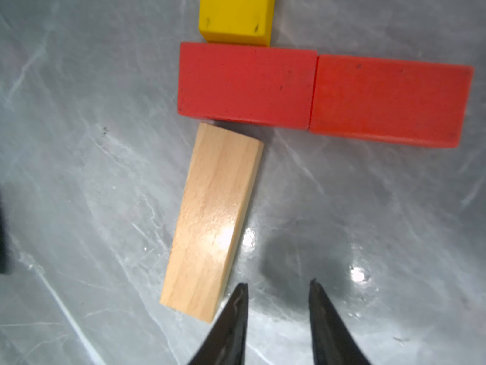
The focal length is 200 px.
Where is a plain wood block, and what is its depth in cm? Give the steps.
Pixel: (214, 218)
Opposite edges: (190, 315), (232, 131)
Size in pixels = √((232 - 190)² + (315 - 131)²) = 189 px
True size ≈ 8.8 cm
Depth = focal length × true size / size in pixels = 200 × 8.8 / 189 = 9.3 cm
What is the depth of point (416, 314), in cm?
10.5
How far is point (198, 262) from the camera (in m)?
0.099
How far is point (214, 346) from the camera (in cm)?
6.6
